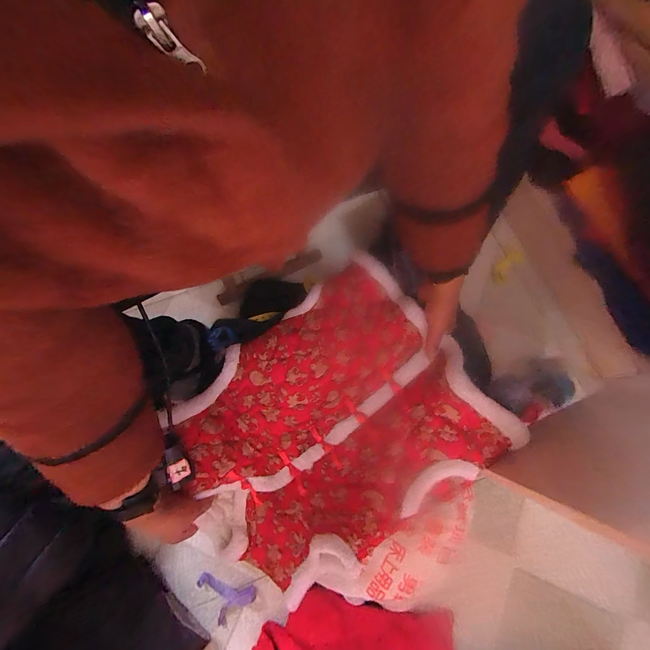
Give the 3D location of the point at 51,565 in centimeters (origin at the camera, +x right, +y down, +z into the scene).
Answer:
(-36.9, 32.5, 40.2)

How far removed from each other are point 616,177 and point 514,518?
641 mm

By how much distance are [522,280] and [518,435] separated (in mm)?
406

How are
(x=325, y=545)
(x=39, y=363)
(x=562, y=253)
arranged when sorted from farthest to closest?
(x=562, y=253) → (x=325, y=545) → (x=39, y=363)

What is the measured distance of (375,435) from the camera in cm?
49.5

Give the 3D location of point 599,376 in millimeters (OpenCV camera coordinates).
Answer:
(559, 105, 607)

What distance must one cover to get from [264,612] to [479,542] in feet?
1.370

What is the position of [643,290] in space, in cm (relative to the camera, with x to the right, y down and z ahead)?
(55.5, -5.9, 52.0)

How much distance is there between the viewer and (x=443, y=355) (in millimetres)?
463

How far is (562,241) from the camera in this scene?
611 mm

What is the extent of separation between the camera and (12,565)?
372 mm

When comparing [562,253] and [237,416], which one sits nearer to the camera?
[237,416]

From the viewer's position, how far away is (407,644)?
481mm

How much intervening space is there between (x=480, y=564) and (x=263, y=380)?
0.542 meters

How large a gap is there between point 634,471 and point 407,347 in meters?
0.493

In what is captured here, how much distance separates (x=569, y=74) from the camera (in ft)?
1.717

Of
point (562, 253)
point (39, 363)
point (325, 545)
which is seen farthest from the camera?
point (562, 253)

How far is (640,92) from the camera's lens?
0.452 m

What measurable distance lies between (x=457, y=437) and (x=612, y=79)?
58.7 centimetres

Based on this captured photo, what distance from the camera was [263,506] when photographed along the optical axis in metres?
0.510

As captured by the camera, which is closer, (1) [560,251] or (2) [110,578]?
(2) [110,578]

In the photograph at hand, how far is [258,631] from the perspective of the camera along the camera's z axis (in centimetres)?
51.9

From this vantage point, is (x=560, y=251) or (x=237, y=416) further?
(x=560, y=251)
